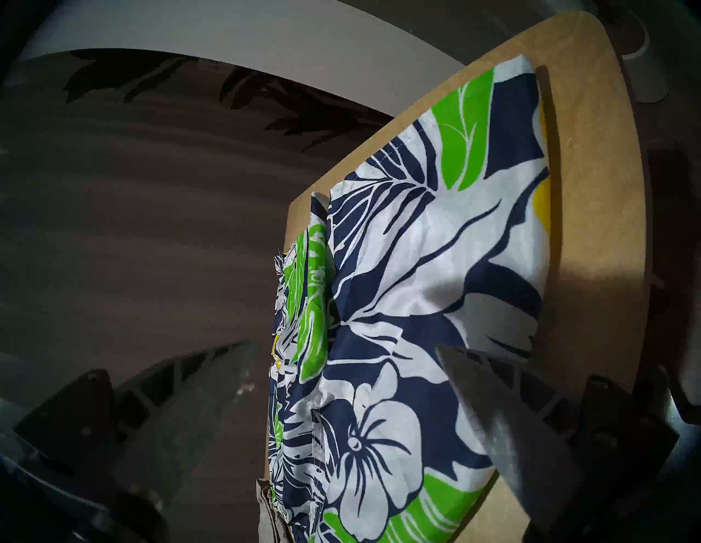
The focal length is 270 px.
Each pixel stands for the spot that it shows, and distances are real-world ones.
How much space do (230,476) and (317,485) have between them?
3.742 feet

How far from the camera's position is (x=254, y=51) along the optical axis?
1.323 feet

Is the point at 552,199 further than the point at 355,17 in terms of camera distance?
No

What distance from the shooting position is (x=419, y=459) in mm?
133

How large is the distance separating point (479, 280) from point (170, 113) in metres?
1.24

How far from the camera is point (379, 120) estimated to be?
1.01 m

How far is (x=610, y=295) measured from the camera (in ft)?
0.26

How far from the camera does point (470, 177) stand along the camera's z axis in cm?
13.1

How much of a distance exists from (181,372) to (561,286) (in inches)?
5.42

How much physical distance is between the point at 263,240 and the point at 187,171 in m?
0.39

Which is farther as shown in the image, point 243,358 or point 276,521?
point 276,521

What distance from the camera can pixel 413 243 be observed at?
0.569ft

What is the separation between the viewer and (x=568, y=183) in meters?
0.10

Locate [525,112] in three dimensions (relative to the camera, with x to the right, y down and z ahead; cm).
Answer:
(7.3, -6.4, 9.5)

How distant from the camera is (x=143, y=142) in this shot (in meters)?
0.87

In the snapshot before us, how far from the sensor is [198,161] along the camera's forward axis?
95.6cm

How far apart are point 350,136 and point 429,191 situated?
3.869 ft

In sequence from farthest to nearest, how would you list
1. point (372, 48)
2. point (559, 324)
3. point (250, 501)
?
1. point (250, 501)
2. point (372, 48)
3. point (559, 324)

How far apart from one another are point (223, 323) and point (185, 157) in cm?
65.2

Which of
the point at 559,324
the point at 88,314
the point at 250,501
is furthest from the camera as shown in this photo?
the point at 250,501

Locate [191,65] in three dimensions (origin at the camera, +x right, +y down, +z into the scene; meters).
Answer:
(-0.507, -0.671, 0.739)

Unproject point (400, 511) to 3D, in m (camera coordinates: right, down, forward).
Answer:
(0.029, 0.132, 0.126)

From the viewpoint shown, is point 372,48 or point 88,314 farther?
point 88,314
